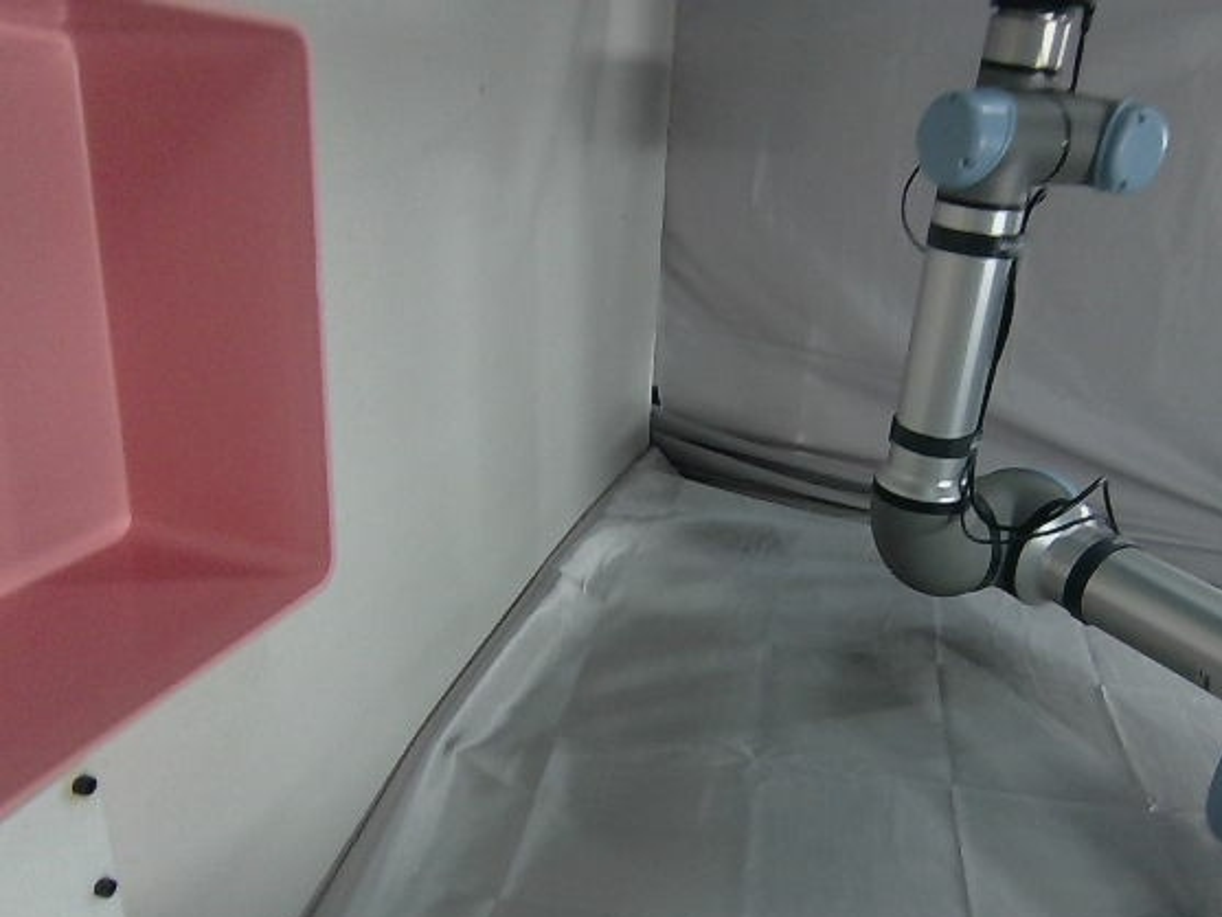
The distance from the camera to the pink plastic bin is 460 millimetres.
